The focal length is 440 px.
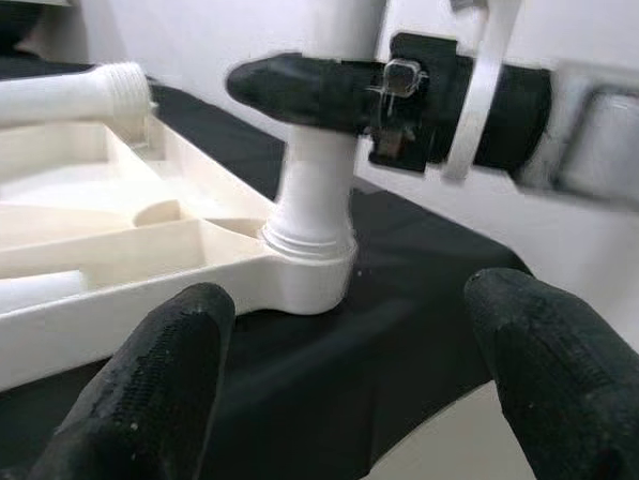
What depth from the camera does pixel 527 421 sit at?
2.86 inches

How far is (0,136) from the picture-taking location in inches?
13.89

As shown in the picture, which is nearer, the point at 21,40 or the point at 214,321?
the point at 214,321

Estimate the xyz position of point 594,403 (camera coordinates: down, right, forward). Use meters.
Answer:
(0.022, 0.038, 0.060)

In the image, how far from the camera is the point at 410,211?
0.43 metres

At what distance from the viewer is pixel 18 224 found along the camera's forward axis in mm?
251

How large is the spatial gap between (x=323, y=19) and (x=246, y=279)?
131 millimetres

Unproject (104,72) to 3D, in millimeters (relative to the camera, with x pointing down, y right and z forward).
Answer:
(-156, -200, 410)

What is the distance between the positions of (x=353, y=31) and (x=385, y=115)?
38 millimetres

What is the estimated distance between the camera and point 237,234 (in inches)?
9.90

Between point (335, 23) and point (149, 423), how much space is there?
0.587ft

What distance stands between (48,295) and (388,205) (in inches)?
12.63

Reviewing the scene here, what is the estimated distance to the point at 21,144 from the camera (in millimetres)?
362

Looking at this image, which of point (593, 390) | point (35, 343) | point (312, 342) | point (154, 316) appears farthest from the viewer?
point (312, 342)

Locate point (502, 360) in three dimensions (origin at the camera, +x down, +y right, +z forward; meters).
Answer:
(0.022, 0.033, 0.079)

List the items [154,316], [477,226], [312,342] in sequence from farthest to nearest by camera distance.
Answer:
[477,226]
[312,342]
[154,316]

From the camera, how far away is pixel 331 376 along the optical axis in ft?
0.76

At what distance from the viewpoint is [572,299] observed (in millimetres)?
76

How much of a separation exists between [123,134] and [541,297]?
436 millimetres

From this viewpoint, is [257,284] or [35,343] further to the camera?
[257,284]

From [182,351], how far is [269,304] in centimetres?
18.0

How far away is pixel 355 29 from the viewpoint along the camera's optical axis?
19.0cm

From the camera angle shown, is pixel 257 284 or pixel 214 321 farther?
pixel 257 284
